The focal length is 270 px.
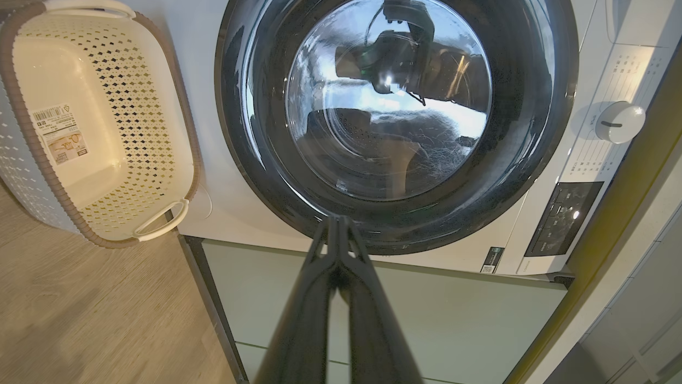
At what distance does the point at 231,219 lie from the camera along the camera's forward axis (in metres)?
0.554

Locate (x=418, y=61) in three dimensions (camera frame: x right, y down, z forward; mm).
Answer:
(107, -182, 367)

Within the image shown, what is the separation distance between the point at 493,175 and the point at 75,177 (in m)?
0.643

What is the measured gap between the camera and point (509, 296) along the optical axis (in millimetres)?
505

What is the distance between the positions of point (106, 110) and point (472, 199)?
62.2 cm

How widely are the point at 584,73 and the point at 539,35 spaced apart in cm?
8.6

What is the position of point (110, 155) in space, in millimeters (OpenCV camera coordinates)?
(-407, -64, 455)

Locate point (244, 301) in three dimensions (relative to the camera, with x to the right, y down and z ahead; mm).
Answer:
(-250, 285, 694)

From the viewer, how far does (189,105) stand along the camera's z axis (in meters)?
0.448

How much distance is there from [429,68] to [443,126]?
0.283ft

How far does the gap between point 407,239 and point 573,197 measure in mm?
261

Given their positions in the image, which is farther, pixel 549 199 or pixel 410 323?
pixel 410 323

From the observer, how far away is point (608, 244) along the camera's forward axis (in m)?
0.425

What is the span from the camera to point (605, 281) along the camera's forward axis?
1.432ft

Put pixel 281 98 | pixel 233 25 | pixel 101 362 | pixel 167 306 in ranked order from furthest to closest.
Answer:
pixel 167 306 → pixel 101 362 → pixel 281 98 → pixel 233 25

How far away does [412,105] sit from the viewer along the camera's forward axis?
394mm

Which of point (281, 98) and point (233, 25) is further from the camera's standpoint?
point (281, 98)

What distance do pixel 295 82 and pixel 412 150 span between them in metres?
0.209

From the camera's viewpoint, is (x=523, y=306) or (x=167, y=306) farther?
(x=167, y=306)

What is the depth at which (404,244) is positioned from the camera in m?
0.455

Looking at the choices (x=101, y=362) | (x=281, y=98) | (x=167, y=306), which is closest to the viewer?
(x=281, y=98)

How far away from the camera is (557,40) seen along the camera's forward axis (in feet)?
0.976

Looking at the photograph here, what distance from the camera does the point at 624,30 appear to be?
0.975ft
